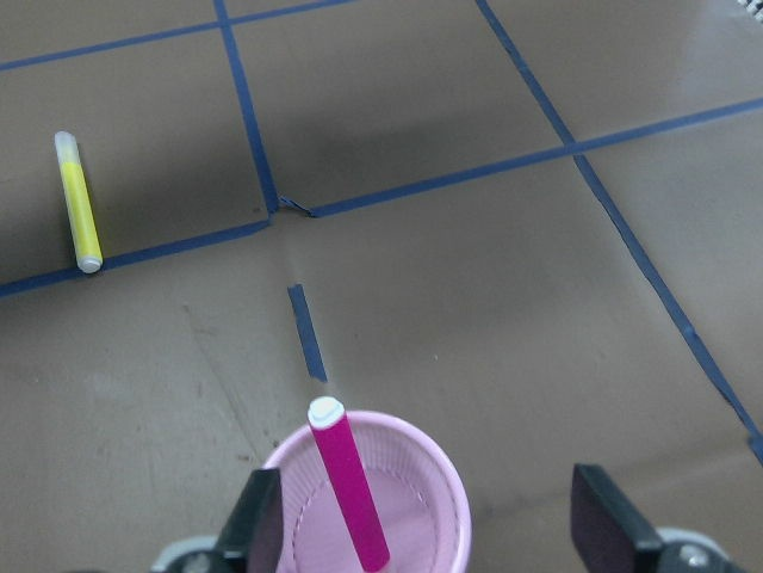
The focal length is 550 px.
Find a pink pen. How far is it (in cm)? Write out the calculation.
Pixel: (329, 424)
Endpoints: (334, 492), (366, 481)
Size in pixels = √((366 - 334)² + (492 - 481)²) = 34 px
Real size ≈ 1.4 cm
Depth = focal length × real size / size in pixels = 550 × 1.4 / 34 = 22.6 cm
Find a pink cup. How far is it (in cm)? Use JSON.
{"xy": [414, 482], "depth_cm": 27.2}
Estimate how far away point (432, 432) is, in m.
0.331
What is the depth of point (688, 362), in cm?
35.2
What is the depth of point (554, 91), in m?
0.471
